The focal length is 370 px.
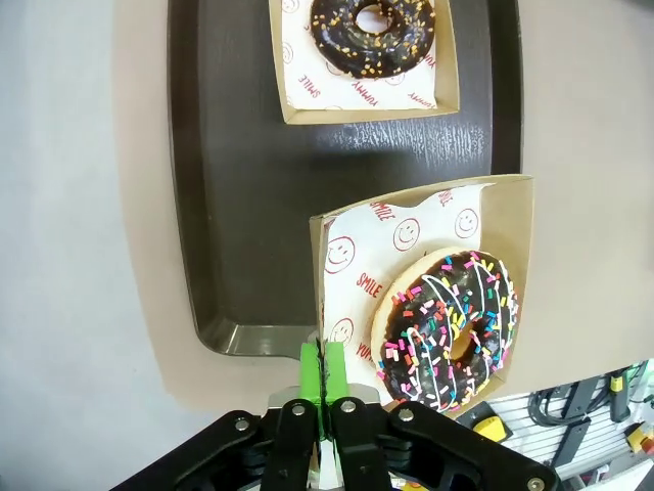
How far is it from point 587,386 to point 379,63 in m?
0.713

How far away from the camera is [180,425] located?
407 millimetres

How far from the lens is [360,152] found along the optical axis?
0.294 meters

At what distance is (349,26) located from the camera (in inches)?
9.06

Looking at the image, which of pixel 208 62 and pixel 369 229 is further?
pixel 208 62

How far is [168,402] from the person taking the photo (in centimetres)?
39.0

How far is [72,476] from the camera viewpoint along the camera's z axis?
21.28 inches

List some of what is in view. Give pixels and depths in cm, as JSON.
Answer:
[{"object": "dark chocolate donut", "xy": [373, 31], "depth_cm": 23.6}, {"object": "cardboard box", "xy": [523, 257], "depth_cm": 18.8}]

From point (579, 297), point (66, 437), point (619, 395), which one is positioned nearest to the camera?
point (579, 297)

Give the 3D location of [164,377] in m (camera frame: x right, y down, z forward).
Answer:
(-0.183, 0.144, 0.374)

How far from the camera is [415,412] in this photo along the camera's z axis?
3.89 inches

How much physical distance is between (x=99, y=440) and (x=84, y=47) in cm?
53.5

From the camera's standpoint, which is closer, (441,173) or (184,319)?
(441,173)

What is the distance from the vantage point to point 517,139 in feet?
0.879

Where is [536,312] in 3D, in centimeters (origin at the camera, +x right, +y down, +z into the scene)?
(22.7, 6.7, 35.1)

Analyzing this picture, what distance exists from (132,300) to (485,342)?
32.8cm

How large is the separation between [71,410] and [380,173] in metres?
0.526

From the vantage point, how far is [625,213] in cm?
31.5
